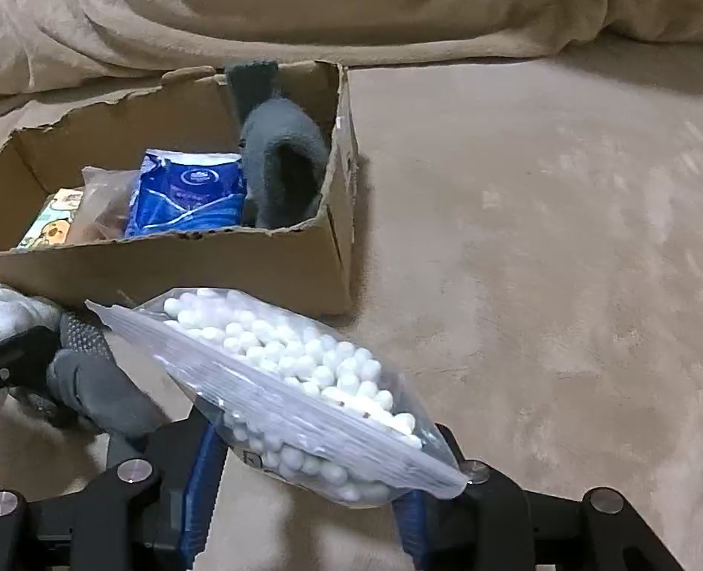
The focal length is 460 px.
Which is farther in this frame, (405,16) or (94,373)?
(405,16)

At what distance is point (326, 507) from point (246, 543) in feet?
0.12

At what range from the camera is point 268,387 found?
0.278ft

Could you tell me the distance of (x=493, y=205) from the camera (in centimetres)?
24.3

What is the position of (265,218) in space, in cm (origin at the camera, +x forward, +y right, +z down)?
(19.4, -3.7, -2.9)

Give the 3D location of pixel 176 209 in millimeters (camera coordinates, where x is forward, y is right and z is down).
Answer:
(201, -81, -35)

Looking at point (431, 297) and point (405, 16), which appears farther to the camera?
point (405, 16)

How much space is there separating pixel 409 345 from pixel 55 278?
0.18 meters

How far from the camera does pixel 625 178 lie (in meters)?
0.24

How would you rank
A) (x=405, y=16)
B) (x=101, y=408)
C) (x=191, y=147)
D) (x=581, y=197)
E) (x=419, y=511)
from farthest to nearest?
(x=405, y=16) > (x=191, y=147) > (x=581, y=197) > (x=101, y=408) > (x=419, y=511)

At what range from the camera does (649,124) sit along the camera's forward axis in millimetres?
267

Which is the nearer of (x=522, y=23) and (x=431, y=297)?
(x=431, y=297)

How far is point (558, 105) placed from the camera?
0.29 meters

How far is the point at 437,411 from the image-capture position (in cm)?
18.4

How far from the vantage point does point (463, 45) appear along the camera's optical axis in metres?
0.33

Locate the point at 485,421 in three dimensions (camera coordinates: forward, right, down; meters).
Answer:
(0.179, 0.056, 0.056)

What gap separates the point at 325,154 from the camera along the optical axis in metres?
0.18

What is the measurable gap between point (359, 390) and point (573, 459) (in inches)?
4.99

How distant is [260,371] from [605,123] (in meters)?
0.30

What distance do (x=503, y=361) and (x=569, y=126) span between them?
0.18m

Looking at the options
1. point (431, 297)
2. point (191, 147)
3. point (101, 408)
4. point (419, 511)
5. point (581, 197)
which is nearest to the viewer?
point (419, 511)

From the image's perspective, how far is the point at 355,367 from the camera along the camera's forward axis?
3.68 inches

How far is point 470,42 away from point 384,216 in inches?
7.61
